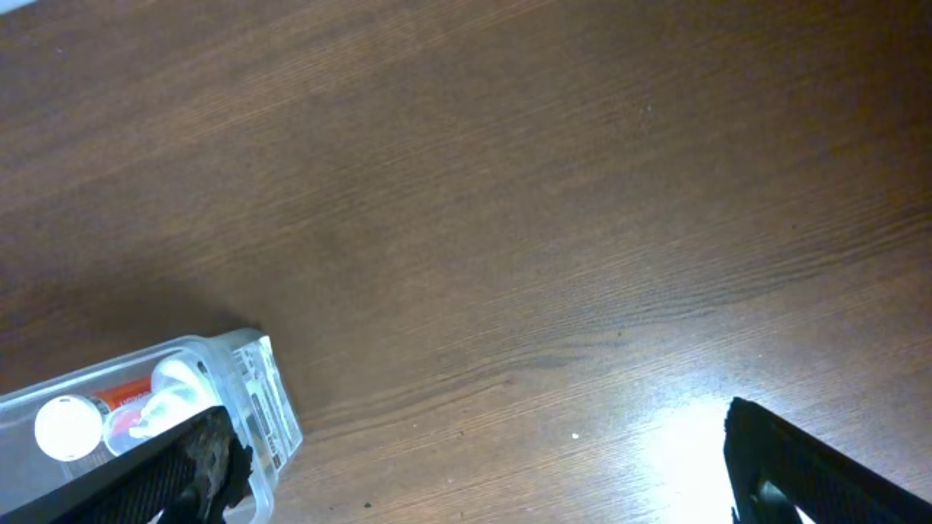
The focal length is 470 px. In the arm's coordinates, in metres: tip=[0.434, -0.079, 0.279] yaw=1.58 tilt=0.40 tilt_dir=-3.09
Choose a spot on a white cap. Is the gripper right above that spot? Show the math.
White cap: pixel (69, 421)
Where the gripper would land: (468, 293)
Error right in the picture: about -0.212 m
Error up in the picture: about -0.057 m
Picture right, in the arm's axes = (cos(yaw), sin(yaw)) = (cos(1.58), sin(1.58)) = (-0.009, 1.000)
Picture up, in the arm's axes = (-sin(yaw), cos(yaw)) = (-1.000, -0.009)
Move = error right * picture right + error up * picture up = -0.212 * (-0.009, 1.000) + (-0.057) * (-1.000, -0.009) = (0.059, -0.211) m
Target = tip + move = (0.434, -0.079) + (0.059, -0.211) = (0.493, -0.290) m
Length of the move = sqrt(0.059^2 + (-0.211)^2) = 0.219 m
Lined up (within 0.02 m)? 0.219 >= 0.02, so no
